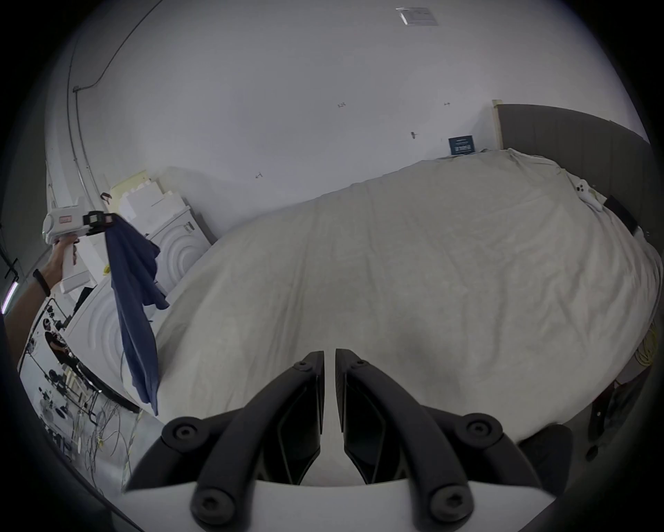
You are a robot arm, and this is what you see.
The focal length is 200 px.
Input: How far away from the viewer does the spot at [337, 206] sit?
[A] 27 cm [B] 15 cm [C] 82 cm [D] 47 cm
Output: C
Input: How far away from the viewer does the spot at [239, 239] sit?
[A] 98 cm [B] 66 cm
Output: A
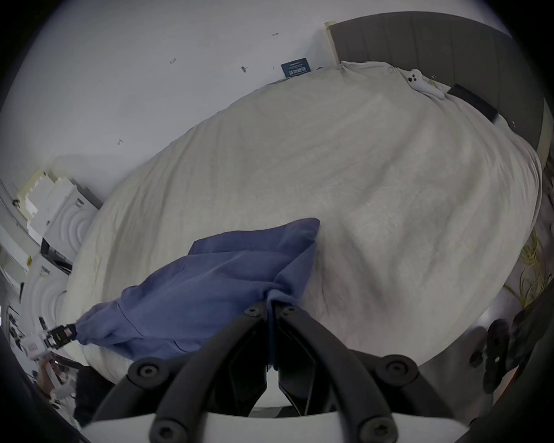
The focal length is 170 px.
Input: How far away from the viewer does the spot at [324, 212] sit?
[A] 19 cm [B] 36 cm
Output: A
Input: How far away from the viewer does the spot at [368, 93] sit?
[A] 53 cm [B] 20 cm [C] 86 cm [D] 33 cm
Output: D
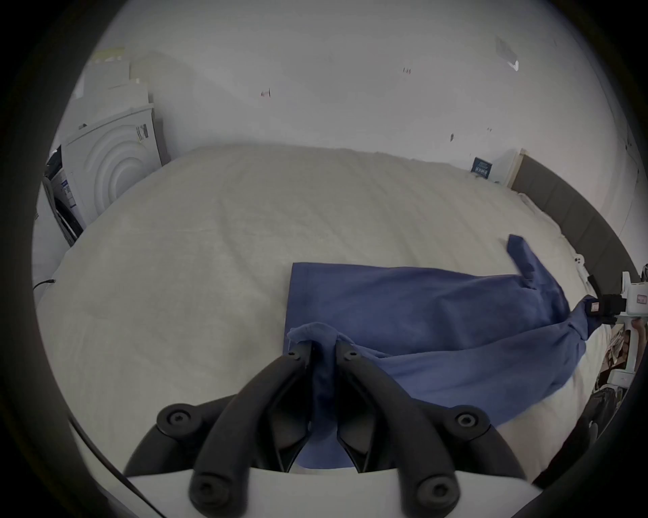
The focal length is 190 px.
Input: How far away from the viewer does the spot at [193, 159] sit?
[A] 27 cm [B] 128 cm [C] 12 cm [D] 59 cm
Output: D
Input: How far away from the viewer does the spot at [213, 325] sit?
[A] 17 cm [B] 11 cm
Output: A
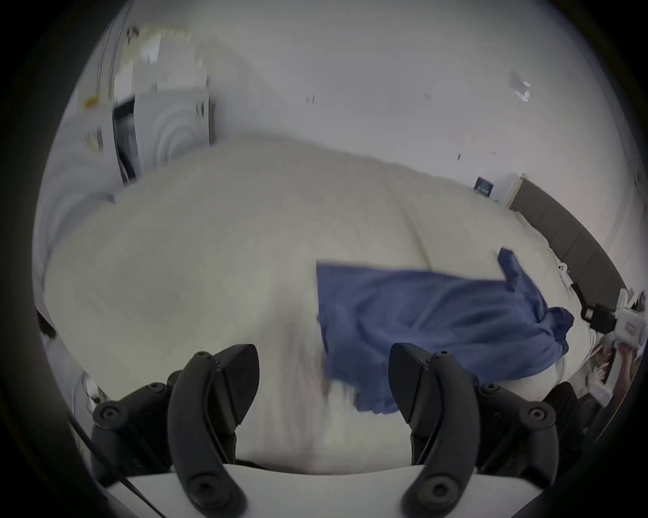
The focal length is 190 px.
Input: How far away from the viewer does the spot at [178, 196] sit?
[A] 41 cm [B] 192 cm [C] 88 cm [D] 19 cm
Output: A
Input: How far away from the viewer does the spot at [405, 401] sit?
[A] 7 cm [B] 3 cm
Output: A
